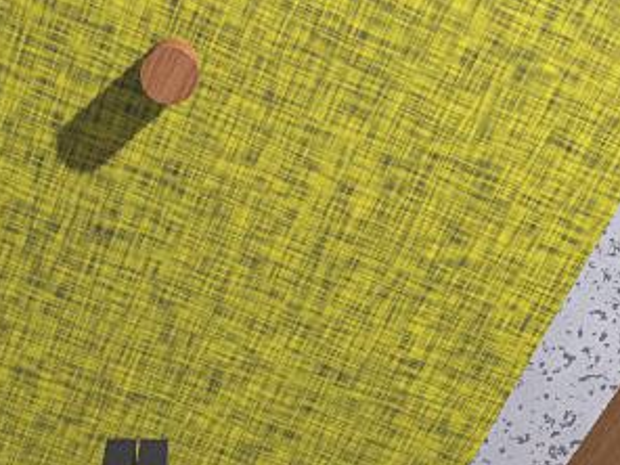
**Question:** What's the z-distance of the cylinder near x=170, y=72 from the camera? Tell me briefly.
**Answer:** The depth of the cylinder near x=170, y=72 is 0.370 m.

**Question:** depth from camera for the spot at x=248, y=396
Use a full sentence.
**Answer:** The estimated depth of the spot at x=248, y=396 from the camera is 0.446 m.

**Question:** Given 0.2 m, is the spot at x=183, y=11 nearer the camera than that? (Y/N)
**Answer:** N

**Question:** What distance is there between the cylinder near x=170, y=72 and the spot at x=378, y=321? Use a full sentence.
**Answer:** The segment joining the cylinder near x=170, y=72 and the spot at x=378, y=321 has a length of 0.150 m.

